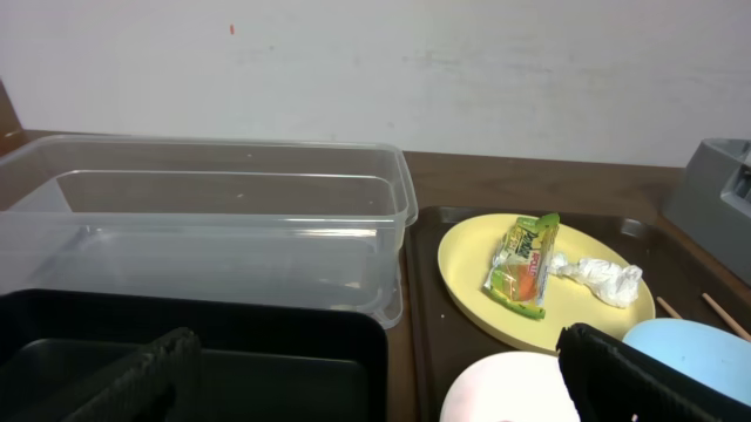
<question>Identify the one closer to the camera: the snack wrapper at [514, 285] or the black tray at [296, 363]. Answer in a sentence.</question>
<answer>The nearer one is the black tray.</answer>
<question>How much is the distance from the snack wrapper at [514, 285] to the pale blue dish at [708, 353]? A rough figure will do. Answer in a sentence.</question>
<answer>They're about 138 mm apart.</answer>
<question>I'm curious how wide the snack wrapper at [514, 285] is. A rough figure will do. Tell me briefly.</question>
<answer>51 mm wide.</answer>
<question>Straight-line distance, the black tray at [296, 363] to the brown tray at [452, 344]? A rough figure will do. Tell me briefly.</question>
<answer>Looks like 119 mm.</answer>
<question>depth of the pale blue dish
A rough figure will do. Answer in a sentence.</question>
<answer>I'd estimate 263 mm.</answer>
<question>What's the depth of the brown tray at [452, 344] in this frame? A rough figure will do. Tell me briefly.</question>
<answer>Close to 296 mm.</answer>
